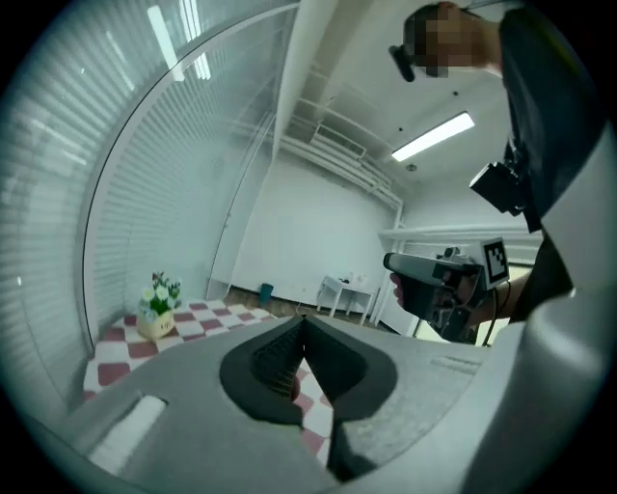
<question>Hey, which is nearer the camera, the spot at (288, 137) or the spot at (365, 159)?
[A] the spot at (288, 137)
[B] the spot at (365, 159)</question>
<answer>A</answer>
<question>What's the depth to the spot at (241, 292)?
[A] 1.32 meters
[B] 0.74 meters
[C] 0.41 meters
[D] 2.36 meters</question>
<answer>D</answer>
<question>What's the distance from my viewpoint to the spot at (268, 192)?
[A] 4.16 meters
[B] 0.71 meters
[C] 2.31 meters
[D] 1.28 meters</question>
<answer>C</answer>
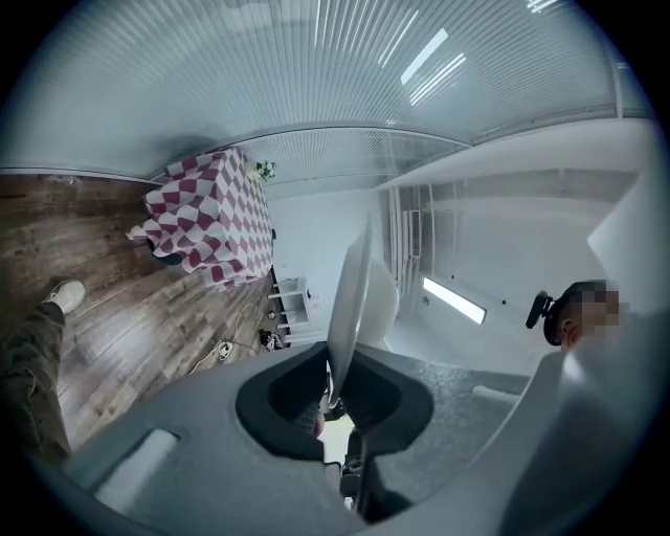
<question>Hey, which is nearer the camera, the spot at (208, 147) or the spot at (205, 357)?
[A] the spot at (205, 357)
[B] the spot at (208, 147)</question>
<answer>B</answer>
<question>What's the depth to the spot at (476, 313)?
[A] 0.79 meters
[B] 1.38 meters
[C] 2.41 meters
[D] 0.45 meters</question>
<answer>B</answer>
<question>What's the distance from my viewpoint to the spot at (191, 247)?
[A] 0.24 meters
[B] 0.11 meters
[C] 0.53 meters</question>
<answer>C</answer>
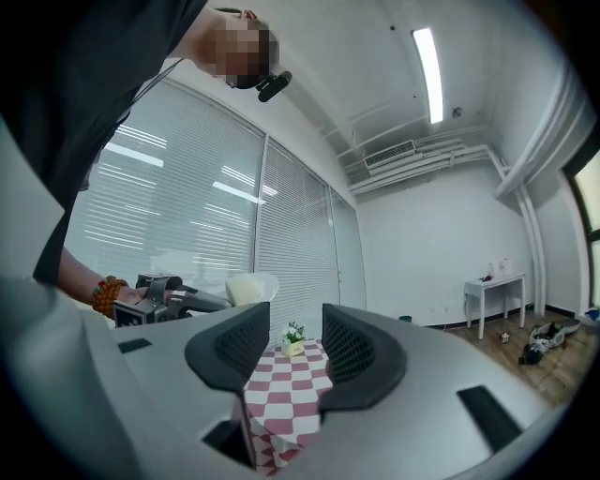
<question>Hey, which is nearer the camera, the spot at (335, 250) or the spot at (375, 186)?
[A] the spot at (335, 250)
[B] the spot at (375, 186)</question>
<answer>A</answer>
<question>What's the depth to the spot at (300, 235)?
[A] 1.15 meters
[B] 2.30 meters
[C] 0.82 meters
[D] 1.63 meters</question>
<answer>A</answer>
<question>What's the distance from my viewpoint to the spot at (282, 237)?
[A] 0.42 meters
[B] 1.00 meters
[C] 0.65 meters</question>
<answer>B</answer>
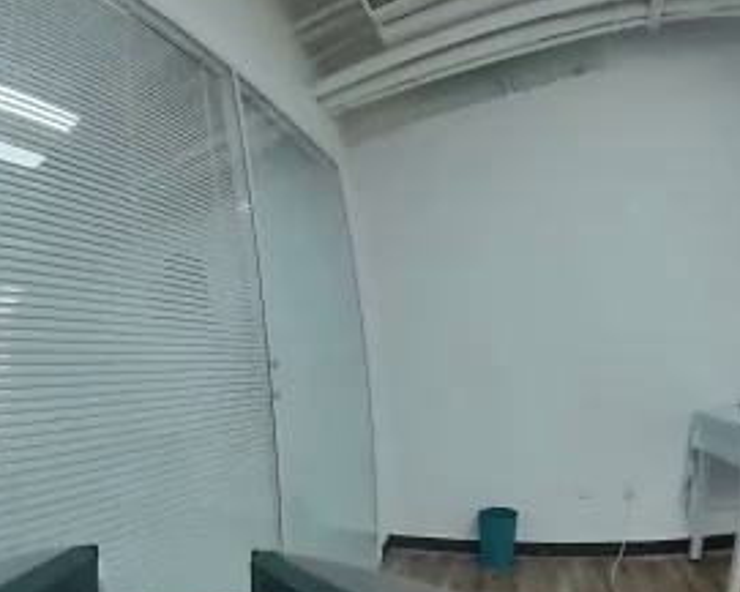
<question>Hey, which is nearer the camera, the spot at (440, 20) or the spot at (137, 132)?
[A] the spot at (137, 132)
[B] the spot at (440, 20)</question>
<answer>A</answer>
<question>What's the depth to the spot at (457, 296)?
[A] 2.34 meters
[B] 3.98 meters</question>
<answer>A</answer>
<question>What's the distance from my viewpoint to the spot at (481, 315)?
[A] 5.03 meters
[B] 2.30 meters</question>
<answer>B</answer>
